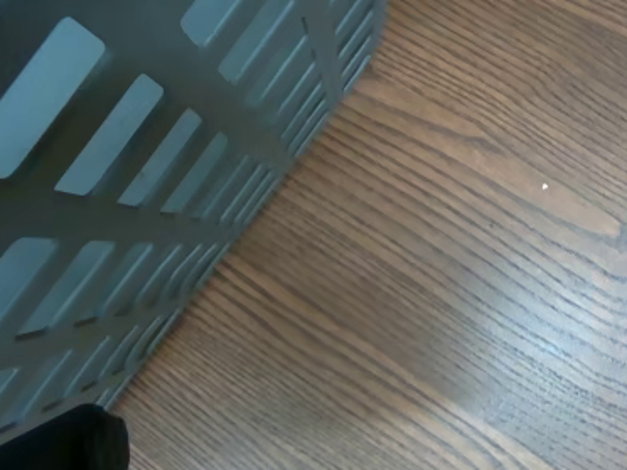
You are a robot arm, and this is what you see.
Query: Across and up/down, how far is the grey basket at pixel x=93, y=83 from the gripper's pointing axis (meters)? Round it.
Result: Left 0.05 m, up 0.05 m
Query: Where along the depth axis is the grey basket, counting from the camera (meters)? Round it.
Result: ~0.10 m
